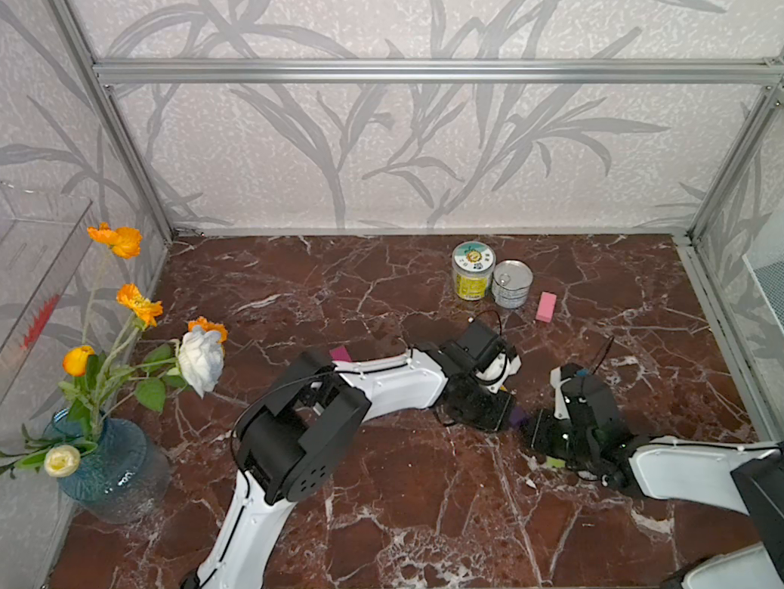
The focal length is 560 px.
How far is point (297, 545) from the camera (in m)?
0.822
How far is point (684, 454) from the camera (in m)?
0.596
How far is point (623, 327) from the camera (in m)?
1.077
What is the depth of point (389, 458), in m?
0.911
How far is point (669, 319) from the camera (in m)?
1.094
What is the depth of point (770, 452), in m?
0.511
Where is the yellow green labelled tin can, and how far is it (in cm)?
(472, 260), 106.9 cm
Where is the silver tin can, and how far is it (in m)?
(512, 277), 1.079 m
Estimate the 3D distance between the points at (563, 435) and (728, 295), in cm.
61.4
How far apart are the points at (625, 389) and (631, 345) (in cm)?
9.8
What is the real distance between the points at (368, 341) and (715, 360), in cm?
64.8
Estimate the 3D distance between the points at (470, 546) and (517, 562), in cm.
7.1
